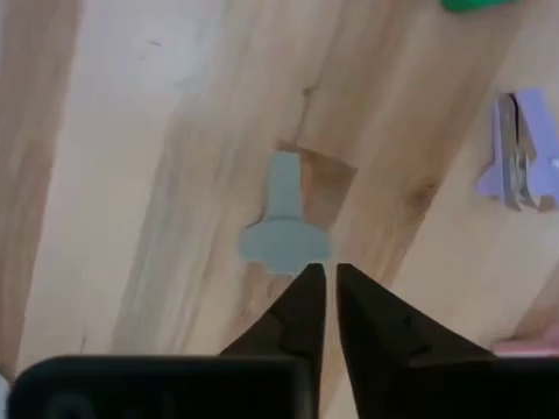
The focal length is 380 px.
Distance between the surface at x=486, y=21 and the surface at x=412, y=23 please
Approximately 0.033 meters.
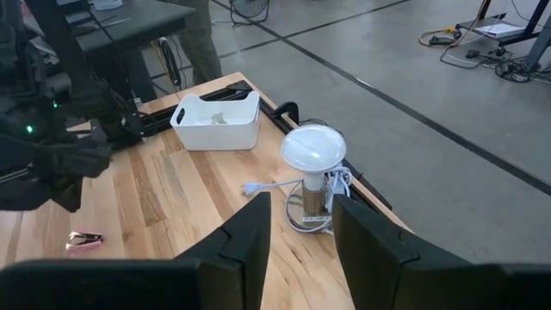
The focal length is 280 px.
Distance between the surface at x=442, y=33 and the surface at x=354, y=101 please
Approximately 1.782 meters.
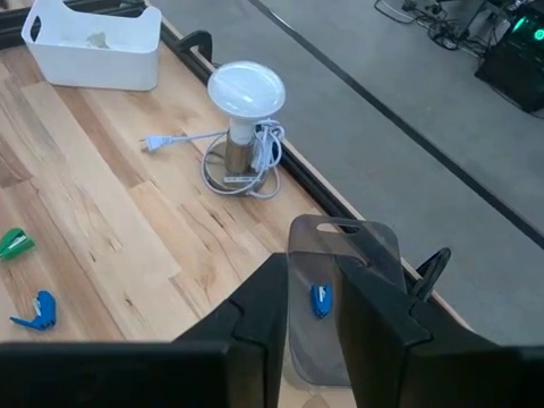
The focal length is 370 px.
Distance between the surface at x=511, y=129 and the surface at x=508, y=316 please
Approximately 1.302 meters.
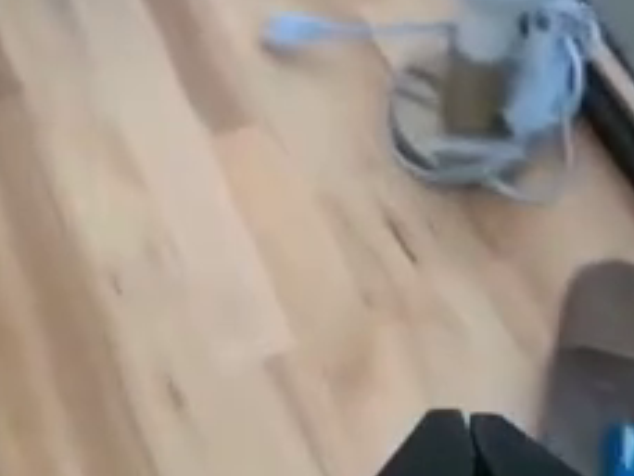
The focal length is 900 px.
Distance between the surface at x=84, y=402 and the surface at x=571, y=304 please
Approximately 0.267 meters.
